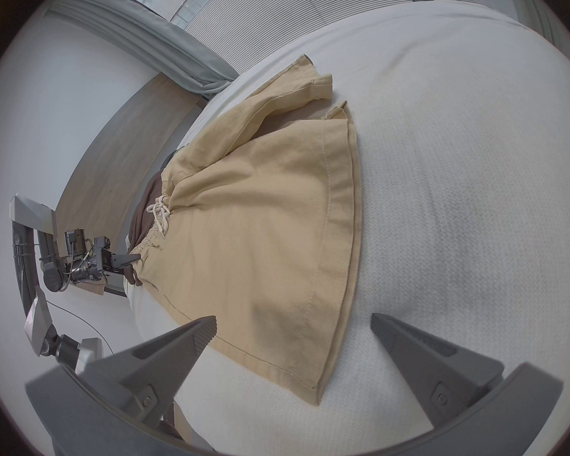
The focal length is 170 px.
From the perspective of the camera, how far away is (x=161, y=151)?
855 mm

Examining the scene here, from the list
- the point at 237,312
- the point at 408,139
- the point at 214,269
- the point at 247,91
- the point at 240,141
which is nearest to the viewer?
the point at 408,139

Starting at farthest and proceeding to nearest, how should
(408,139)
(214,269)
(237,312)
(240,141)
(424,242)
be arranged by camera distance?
(240,141) > (214,269) > (237,312) > (408,139) > (424,242)

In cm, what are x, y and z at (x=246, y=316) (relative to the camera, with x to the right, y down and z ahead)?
(-2.8, 6.4, 11.2)

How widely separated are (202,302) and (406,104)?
0.255m

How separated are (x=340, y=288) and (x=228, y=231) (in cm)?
12.5

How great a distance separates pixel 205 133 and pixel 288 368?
0.893 feet

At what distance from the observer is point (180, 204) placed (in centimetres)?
28.8

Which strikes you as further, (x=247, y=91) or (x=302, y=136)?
(x=247, y=91)

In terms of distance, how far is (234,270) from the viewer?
0.138 meters

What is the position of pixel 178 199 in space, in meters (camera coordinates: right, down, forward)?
(-0.198, -0.054, 0.282)

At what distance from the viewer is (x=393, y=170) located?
0.282 feet

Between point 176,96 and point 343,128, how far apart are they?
1421mm

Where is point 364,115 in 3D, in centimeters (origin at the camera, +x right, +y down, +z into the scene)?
(6.5, -9.4, 11.6)

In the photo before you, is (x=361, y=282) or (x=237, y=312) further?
(x=237, y=312)

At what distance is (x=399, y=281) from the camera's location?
0.214 feet

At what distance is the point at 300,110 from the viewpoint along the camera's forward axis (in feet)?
0.561

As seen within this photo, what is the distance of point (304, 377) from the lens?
0.234 feet

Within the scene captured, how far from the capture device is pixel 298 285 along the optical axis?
0.319 feet

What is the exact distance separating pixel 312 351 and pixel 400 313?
4.9 centimetres

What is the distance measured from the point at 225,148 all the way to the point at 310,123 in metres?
0.117

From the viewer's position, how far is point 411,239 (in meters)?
0.069

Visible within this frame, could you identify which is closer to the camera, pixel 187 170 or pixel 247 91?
pixel 187 170
